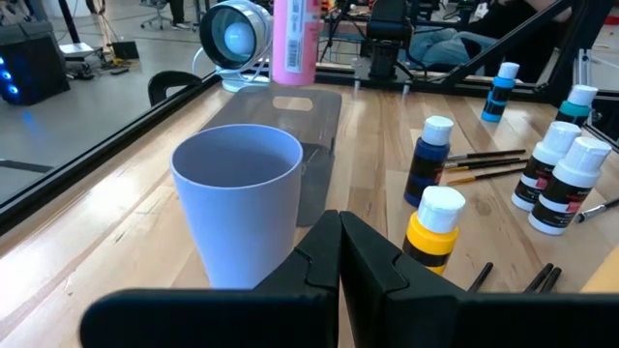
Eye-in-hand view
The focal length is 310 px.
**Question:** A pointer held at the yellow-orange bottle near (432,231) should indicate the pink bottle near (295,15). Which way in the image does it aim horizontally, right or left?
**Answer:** left

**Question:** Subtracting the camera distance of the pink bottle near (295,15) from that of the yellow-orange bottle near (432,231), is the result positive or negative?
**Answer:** negative

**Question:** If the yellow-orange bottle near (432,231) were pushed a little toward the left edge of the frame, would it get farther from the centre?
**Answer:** no

